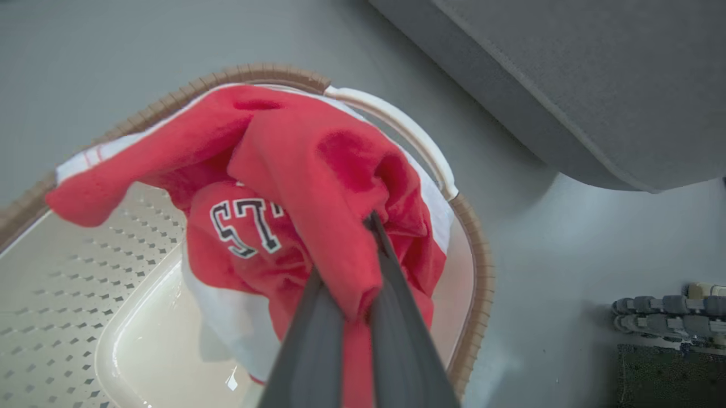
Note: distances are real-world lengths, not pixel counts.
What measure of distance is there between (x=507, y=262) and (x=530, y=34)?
271 millimetres

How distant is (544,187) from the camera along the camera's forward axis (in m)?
0.42

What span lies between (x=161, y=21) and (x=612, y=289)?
0.74m

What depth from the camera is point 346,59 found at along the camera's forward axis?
1.345 feet

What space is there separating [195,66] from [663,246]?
2.586 ft

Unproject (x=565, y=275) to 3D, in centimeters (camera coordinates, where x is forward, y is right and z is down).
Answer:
(38.5, 29.2, 11.4)

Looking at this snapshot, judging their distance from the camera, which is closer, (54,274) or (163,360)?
(54,274)

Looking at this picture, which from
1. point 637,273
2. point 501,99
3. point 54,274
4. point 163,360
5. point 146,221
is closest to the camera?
point 54,274

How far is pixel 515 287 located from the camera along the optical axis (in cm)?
35.9

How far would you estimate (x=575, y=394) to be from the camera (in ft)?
1.09

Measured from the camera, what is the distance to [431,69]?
1.451 feet

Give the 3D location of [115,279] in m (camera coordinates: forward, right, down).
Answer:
(0.214, -0.196, 0.067)

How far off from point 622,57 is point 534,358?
0.34 meters

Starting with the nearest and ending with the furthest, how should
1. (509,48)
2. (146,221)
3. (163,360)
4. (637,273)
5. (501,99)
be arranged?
(146,221), (163,360), (509,48), (501,99), (637,273)

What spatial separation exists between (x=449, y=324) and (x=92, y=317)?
27.5 centimetres

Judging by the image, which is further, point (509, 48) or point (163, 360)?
point (509, 48)

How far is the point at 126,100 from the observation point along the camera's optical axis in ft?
1.02

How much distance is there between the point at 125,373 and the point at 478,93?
18.78 inches

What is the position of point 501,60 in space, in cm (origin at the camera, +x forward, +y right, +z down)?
(29.2, 15.1, -14.6)

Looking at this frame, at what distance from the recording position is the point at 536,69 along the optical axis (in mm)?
275

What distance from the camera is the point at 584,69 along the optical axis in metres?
0.25

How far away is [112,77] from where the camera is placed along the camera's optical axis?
0.32 m

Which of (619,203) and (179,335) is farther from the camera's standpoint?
(619,203)
